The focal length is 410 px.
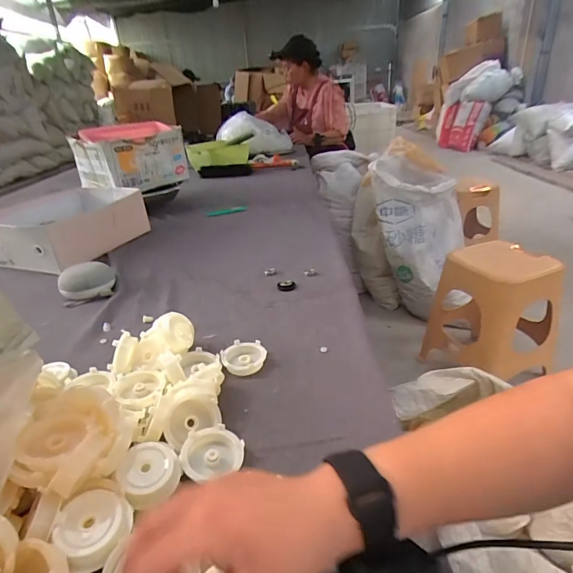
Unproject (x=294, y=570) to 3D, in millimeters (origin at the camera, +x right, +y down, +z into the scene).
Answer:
(4, 151, 216)

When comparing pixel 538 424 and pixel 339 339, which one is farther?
pixel 339 339

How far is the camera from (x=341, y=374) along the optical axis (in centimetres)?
53.2

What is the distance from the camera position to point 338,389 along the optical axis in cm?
50.2

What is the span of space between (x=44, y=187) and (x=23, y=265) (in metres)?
0.92

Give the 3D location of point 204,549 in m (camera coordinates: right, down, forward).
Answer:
(-0.043, 0.137, 0.212)

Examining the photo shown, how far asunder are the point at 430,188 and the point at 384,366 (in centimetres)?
92.2

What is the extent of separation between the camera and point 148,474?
35.7 cm

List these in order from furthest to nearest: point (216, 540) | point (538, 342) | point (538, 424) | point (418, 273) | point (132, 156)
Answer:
1. point (418, 273)
2. point (538, 342)
3. point (132, 156)
4. point (538, 424)
5. point (216, 540)

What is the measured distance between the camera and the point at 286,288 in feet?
2.41

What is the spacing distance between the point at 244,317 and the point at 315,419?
24.9 cm

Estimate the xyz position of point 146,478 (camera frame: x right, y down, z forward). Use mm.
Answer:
(-122, 166, 354)

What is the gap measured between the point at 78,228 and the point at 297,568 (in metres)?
0.82

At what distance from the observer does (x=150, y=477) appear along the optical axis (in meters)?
0.35

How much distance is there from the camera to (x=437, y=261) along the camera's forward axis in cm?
188.7

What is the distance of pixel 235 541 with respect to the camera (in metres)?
0.21

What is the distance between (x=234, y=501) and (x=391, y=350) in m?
1.65

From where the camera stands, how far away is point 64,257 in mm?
833

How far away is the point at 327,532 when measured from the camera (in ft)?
0.75

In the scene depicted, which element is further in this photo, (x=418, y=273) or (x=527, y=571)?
(x=418, y=273)

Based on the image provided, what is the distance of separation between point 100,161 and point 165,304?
623 millimetres

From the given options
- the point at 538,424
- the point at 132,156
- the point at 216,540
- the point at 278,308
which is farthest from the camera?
the point at 132,156

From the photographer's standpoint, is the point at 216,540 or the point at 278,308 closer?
the point at 216,540
